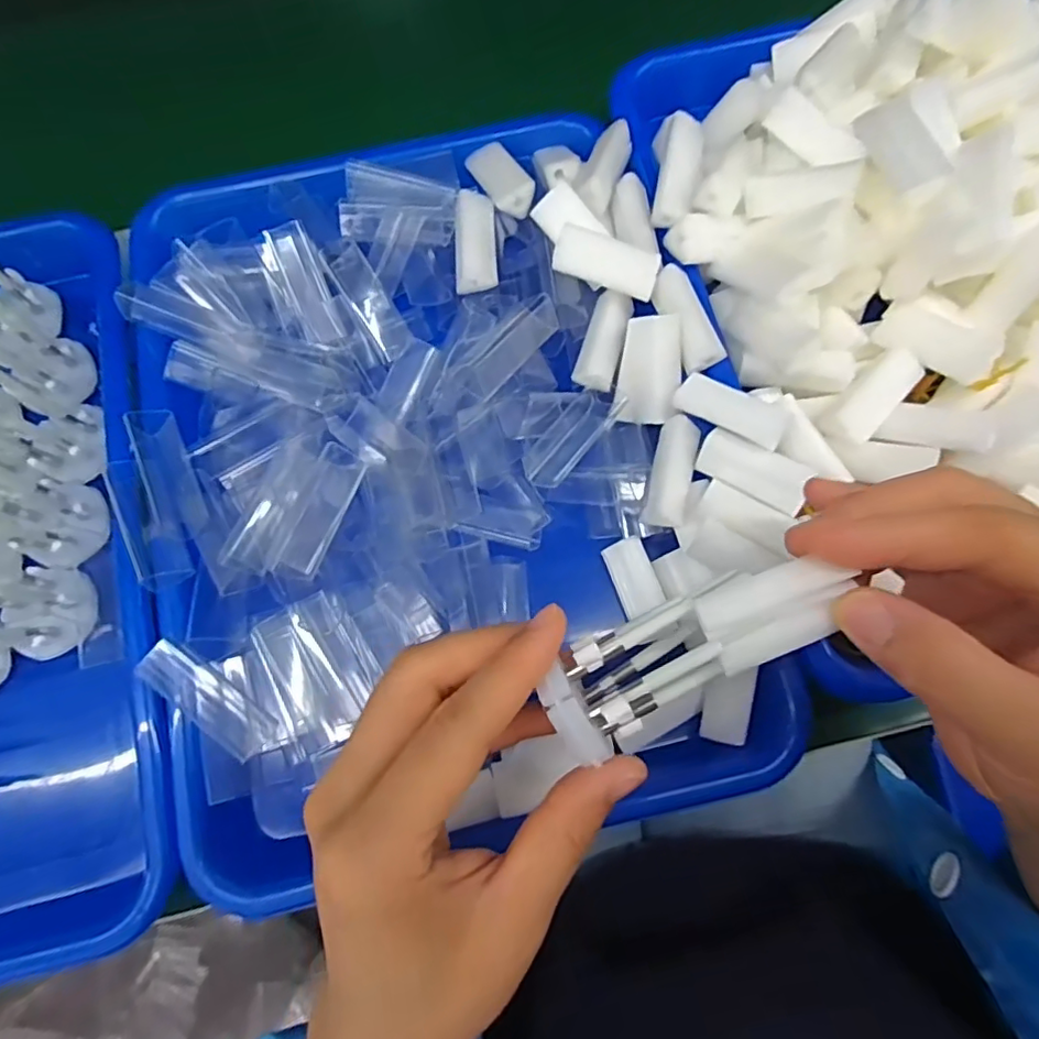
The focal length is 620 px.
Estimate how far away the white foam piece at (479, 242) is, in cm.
29.2
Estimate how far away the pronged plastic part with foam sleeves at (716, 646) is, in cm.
18.7
